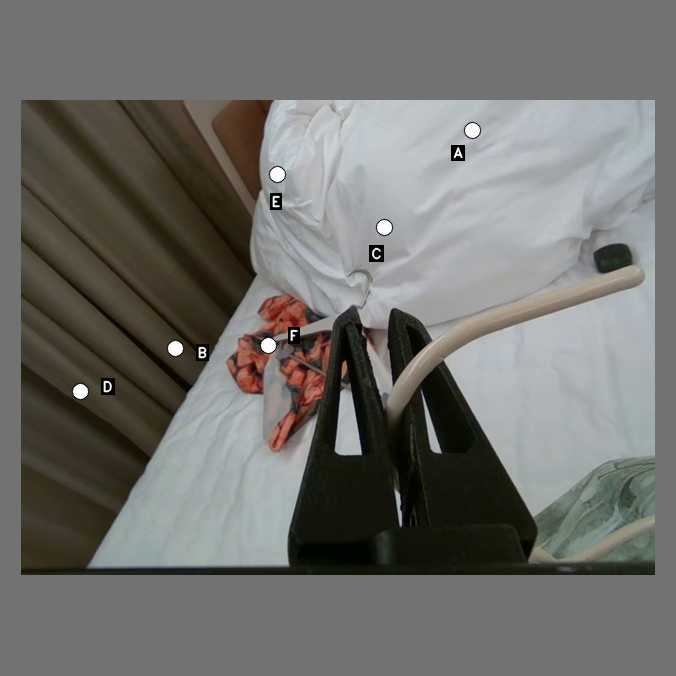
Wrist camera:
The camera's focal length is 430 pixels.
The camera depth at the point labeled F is 101.8 centimetres.
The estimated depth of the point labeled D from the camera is 139.6 centimetres.
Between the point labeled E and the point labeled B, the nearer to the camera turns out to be the point labeled E.
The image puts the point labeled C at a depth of 78.3 centimetres.
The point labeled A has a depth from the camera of 70.5 centimetres.
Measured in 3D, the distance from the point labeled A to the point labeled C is 21.8 centimetres.
